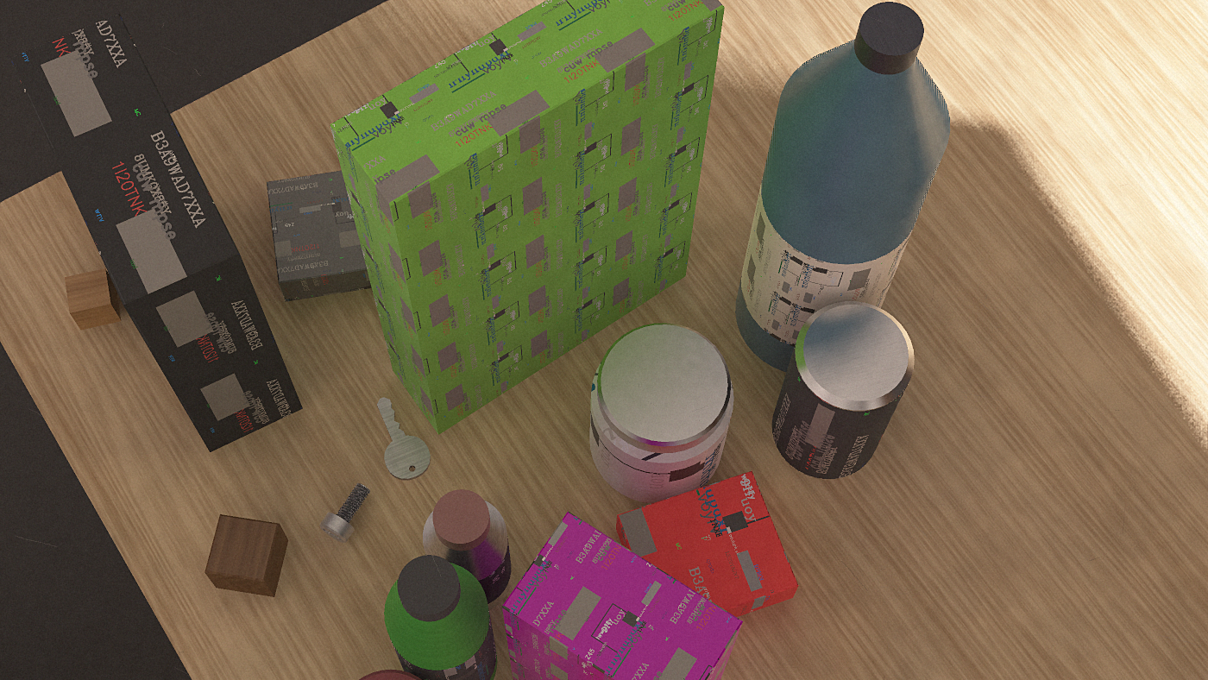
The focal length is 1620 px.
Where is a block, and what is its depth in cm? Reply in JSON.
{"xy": [92, 299], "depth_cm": 100.4}
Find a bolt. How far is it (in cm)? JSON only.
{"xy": [345, 514], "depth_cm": 96.3}
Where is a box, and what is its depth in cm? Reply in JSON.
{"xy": [714, 544], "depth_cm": 94.4}
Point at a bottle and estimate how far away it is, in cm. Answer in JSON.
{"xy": [471, 540], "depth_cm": 85.3}
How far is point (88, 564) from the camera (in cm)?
163.4
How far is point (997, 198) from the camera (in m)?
1.074
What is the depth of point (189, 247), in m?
0.811
